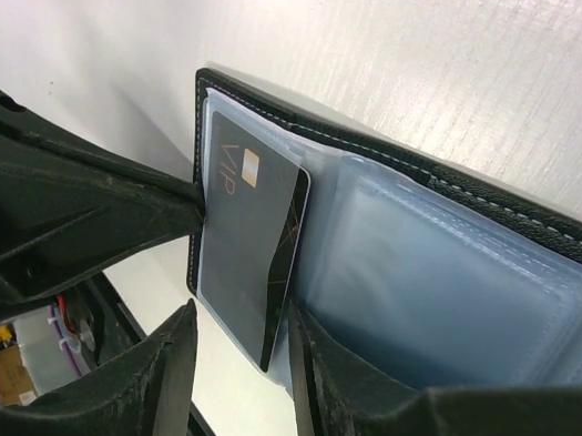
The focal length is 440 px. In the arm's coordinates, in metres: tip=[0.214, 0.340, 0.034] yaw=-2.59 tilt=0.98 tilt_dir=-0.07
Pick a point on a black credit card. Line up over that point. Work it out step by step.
Black credit card: at (255, 189)
Where the gripper would land: (266, 305)
Offset right in the image ≈ -0.003 m
Offset up in the image ≈ 0.042 m
Image right, in the arm's axes = (cos(yaw), sin(yaw)) = (cos(-2.59), sin(-2.59)) = (-0.852, -0.524)
Image up, in the arm's axes = (-sin(yaw), cos(yaw)) = (0.524, -0.852)
Move = offset right × image right + offset up × image up = -0.003 × (-0.852, -0.524) + 0.042 × (0.524, -0.852) = (0.025, -0.034) m
Goal = tip + move = (0.214, 0.340) + (0.025, -0.034) = (0.239, 0.306) m
Length of the move = √(0.025² + (-0.034)²) = 0.042 m
Already lined up (within 0.02 m)? 0.042 ≥ 0.02, so no
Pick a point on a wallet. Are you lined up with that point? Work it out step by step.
Wallet: at (448, 277)
Where the gripper would land: (266, 305)
Offset right in the image ≈ 0.066 m
Offset up in the image ≈ 0.032 m
Image right, in the arm's axes = (cos(yaw), sin(yaw)) = (cos(-2.59), sin(-2.59)) = (-0.852, -0.524)
Image up, in the arm's axes = (-sin(yaw), cos(yaw)) = (0.524, -0.852)
Move = offset right × image right + offset up × image up = 0.066 × (-0.852, -0.524) + 0.032 × (0.524, -0.852) = (-0.039, -0.062) m
Goal = tip + move = (0.214, 0.340) + (-0.039, -0.062) = (0.175, 0.278) m
Length of the move = √((-0.039)² + (-0.062)²) = 0.073 m
Lined up (within 0.02 m)? 0.073 ≥ 0.02, so no
